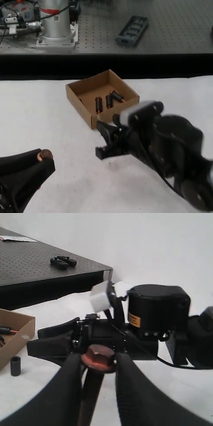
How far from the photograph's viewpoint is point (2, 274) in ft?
2.247

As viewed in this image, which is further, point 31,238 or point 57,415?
point 31,238

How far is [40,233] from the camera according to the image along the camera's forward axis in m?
1.258

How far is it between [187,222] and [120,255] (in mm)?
294

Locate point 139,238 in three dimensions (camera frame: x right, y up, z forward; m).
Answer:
(0.133, 0.322, 0.872)

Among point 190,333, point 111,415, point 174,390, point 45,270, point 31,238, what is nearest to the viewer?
point 190,333

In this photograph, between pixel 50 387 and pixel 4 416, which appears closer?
pixel 50 387

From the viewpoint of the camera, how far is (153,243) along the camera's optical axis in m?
0.842

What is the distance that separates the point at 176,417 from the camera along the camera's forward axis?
6.6 cm

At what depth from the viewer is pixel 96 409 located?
1.207ft

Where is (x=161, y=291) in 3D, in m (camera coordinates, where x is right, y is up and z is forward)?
(0.072, 0.037, 0.289)

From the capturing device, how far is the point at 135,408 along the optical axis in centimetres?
7.2

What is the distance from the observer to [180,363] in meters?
0.301

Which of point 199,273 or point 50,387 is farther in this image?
point 199,273

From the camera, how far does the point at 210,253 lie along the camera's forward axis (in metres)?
0.734

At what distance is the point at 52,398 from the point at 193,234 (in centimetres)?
80.5

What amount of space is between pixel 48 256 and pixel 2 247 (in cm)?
22.7

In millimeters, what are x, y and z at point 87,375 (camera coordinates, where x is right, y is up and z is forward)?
(-10, -29, 117)

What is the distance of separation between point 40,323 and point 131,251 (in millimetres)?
530

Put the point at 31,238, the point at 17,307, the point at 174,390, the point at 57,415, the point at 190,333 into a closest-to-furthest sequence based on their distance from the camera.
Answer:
the point at 57,415
the point at 190,333
the point at 174,390
the point at 17,307
the point at 31,238

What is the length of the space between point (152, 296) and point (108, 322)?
0.077 meters

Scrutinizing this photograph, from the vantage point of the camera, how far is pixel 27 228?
1.324 meters

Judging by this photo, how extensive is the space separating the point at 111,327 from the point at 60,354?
8.1 centimetres
